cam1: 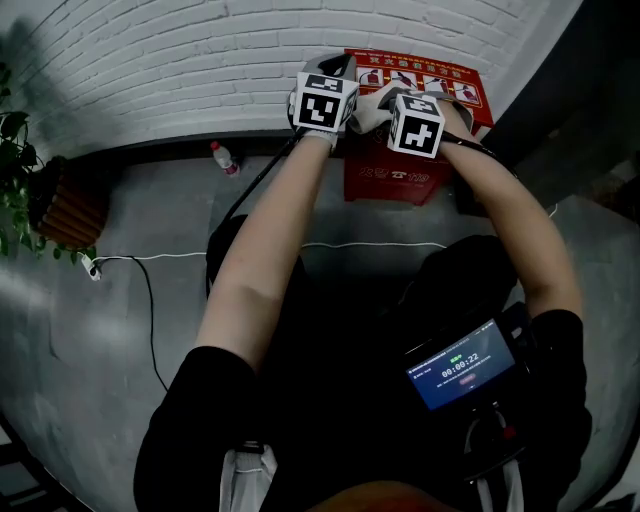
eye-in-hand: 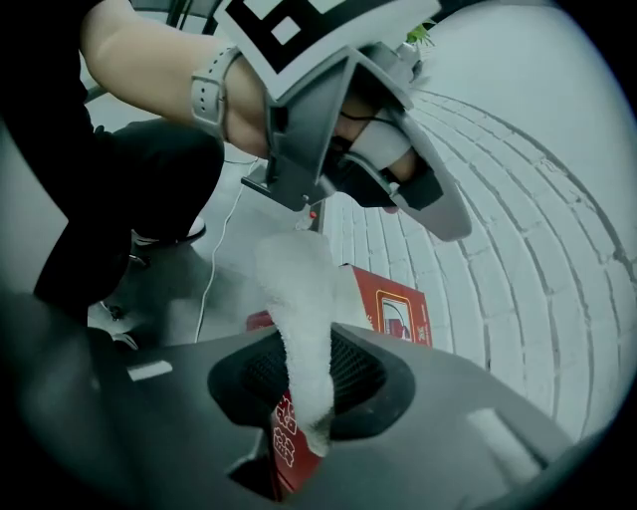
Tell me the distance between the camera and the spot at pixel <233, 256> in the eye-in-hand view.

~62.5 centimeters.

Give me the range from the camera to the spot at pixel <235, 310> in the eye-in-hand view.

~54.2 centimeters.

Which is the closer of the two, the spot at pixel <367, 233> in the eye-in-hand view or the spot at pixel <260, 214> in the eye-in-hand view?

The spot at pixel <367, 233> in the eye-in-hand view.

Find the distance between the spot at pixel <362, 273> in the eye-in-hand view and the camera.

~17.3 centimeters.

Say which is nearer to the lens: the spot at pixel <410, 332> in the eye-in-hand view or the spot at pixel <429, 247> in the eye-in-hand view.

The spot at pixel <410, 332> in the eye-in-hand view.

